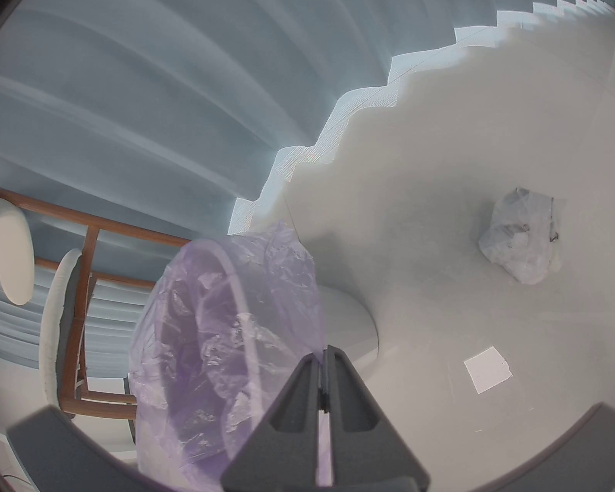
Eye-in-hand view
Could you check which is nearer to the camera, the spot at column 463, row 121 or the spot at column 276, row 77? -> The spot at column 463, row 121
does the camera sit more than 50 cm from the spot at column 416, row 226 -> Nope
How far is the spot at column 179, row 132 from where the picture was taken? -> 34.5 cm
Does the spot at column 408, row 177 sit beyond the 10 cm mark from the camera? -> Yep
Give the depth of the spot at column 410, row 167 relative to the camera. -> 31.9 cm
